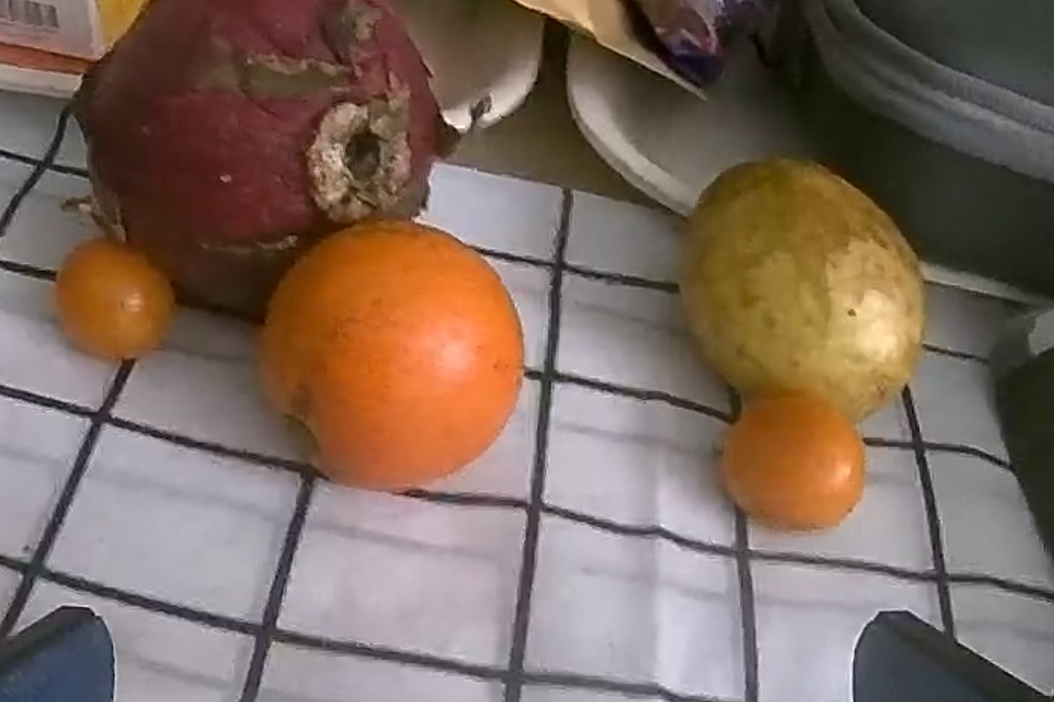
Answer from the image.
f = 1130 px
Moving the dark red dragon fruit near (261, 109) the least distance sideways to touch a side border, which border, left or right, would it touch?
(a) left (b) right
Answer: (a) left
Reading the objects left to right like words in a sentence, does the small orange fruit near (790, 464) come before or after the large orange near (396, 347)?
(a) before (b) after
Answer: (b) after
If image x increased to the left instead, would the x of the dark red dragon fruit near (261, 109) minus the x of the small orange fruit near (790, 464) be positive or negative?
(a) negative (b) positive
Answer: (b) positive
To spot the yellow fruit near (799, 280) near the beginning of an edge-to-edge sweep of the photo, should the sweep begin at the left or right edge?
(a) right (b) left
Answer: (a) right
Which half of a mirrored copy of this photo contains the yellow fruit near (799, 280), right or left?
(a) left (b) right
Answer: (a) left
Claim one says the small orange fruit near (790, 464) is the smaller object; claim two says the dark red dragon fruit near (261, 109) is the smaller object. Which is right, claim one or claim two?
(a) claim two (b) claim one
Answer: (b) claim one
